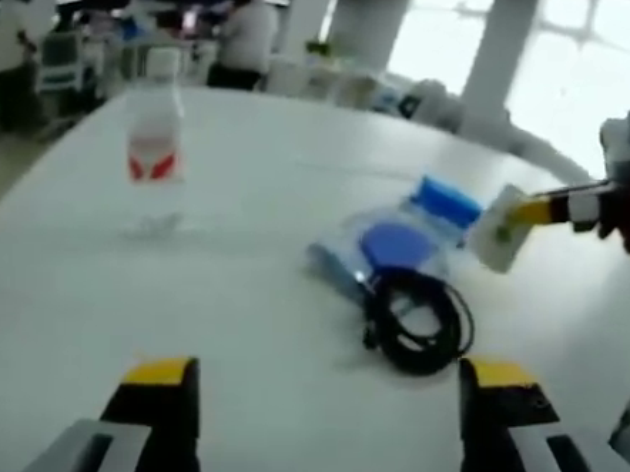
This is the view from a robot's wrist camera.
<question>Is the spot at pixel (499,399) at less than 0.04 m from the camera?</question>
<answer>Nope.</answer>
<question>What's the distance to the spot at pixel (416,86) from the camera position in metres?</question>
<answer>Its depth is about 2.56 m.</answer>
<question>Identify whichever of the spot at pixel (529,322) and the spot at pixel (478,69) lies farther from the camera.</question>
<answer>the spot at pixel (478,69)</answer>
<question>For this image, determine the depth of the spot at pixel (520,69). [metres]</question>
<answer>Somewhere near 2.00 m.</answer>
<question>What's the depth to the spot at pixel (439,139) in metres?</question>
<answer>That's 1.06 m.</answer>
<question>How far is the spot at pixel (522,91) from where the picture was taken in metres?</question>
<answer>About 2.05 m.</answer>
